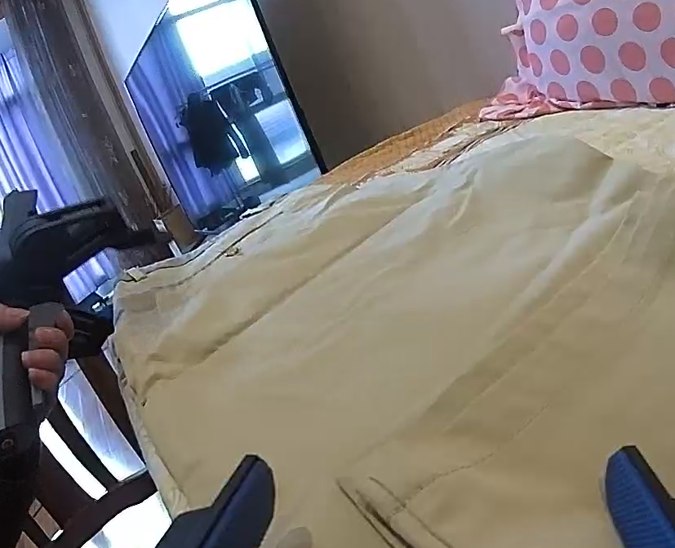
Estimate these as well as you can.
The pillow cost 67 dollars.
How far away does the TV at <224, 78> sit from the point where this was shot?
About 1.093 m.
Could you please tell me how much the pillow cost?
The pillow cost 67 dollars.
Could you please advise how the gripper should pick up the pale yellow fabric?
Pinch an edge and lift gently.
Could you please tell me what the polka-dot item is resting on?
The polka-dot item is resting on the bed.
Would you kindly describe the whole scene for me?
A large piece of pale yellow fabric is spread out on a bed, with a pink and white polka-dot pillow behind it. A large reflective screen and curtains are in the background. At the left, a hand holds a dark gripping device near some dark wooden furniture.
